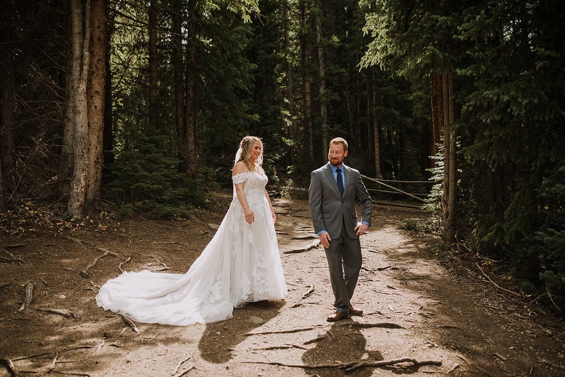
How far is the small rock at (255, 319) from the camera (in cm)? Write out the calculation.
Opposite edges: (248, 318), (264, 322)
True size ≈ 21.1 cm
Size in the image = √((264 − 248)² + (322 − 318)²) = 16 px
Focal length ≈ 370 px
Distance from the camera = focal length × true size / size in the image = 370 × 21.1 / 16 = 487.9 cm
